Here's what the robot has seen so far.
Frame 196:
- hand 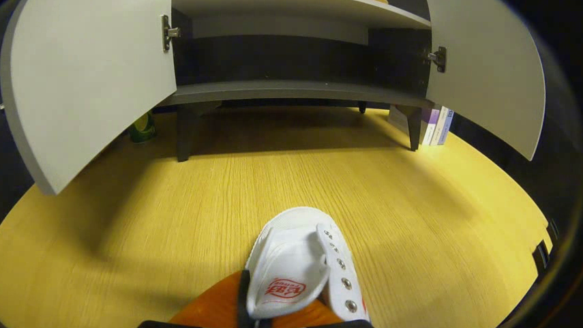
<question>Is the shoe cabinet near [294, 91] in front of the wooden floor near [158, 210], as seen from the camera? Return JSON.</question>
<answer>{"estimate": false}</answer>
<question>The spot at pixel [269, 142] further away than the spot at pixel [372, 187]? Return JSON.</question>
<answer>{"estimate": true}</answer>
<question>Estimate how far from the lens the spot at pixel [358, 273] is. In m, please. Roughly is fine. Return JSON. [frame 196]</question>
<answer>{"estimate_m": 0.20}</answer>
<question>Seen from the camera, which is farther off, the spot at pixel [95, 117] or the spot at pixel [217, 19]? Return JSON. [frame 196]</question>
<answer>{"estimate": "spot at pixel [217, 19]"}</answer>
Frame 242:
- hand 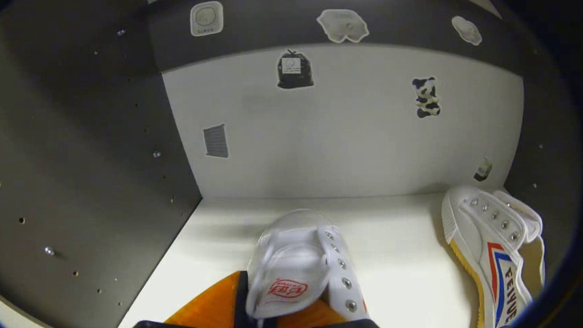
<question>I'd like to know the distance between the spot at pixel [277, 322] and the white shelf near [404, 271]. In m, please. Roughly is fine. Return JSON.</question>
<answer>{"estimate_m": 0.15}</answer>
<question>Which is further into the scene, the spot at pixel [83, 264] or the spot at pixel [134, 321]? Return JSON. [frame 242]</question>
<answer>{"estimate": "spot at pixel [134, 321]"}</answer>
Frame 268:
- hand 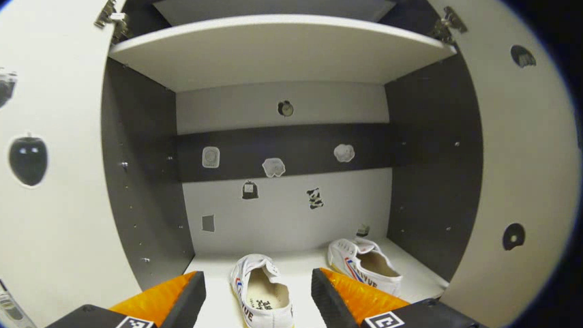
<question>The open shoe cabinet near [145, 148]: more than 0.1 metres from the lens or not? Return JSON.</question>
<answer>{"estimate": true}</answer>
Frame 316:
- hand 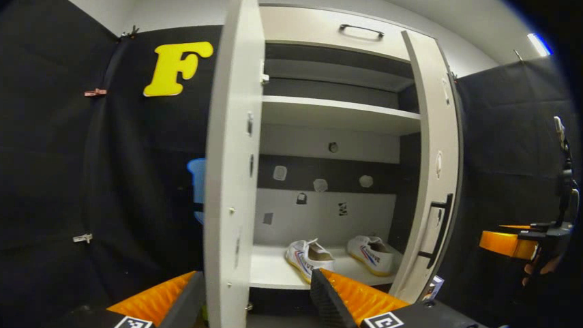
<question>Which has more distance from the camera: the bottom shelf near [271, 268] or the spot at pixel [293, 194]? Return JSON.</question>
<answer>{"estimate": "spot at pixel [293, 194]"}</answer>
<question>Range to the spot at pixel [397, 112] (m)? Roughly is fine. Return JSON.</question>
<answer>{"estimate_m": 0.48}</answer>
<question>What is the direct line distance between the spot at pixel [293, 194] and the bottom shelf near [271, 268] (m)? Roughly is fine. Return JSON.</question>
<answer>{"estimate_m": 0.28}</answer>
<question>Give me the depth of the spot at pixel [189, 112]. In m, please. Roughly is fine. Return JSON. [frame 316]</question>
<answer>{"estimate_m": 0.77}</answer>
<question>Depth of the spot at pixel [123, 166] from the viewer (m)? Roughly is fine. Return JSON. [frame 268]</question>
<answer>{"estimate_m": 0.22}</answer>
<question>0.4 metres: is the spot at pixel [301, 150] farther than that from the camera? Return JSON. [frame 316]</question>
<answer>{"estimate": true}</answer>
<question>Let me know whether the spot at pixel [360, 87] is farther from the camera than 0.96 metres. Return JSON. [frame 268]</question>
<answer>{"estimate": false}</answer>
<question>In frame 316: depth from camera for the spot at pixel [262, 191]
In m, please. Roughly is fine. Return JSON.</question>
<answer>{"estimate_m": 0.69}</answer>
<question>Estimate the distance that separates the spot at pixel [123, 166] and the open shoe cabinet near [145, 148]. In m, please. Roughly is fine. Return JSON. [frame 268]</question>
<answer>{"estimate_m": 0.07}</answer>
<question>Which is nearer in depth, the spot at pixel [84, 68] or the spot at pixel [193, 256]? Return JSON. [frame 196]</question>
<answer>{"estimate": "spot at pixel [84, 68]"}</answer>
